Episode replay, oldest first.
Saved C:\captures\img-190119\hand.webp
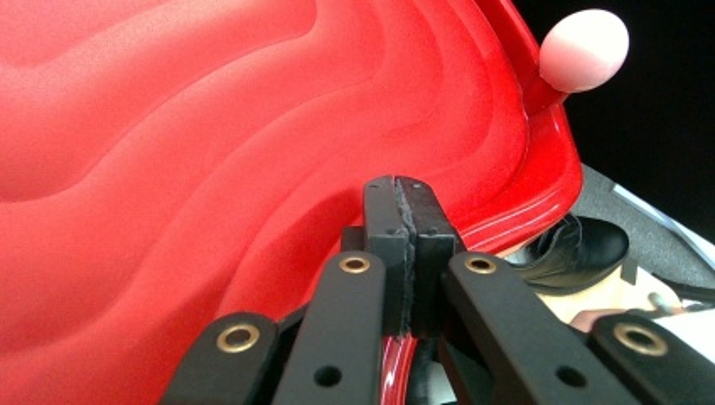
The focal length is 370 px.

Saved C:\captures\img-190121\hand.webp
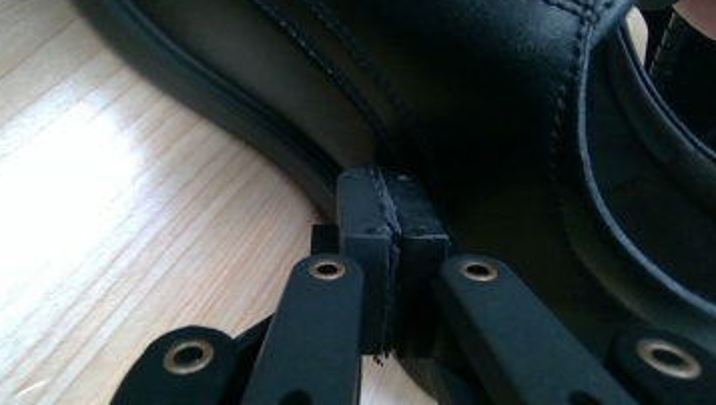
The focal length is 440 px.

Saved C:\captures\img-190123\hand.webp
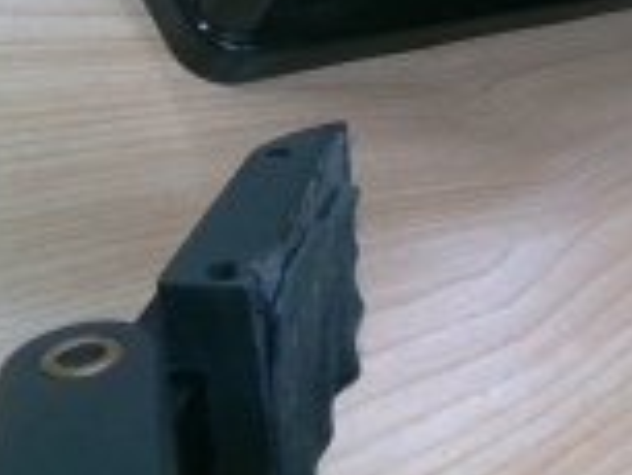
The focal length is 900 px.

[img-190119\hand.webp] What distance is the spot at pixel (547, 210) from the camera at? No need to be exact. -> 128 mm
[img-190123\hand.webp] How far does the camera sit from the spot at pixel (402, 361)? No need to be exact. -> 203 mm
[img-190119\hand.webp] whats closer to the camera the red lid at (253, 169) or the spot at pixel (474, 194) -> the red lid at (253, 169)
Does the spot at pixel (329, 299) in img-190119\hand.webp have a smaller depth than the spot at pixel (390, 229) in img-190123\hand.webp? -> yes
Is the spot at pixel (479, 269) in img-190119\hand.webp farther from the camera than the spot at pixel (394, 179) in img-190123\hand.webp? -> no
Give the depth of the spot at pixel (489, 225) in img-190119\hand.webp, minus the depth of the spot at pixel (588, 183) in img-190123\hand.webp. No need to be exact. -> -145 mm
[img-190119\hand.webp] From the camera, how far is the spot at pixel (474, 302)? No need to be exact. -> 63 mm
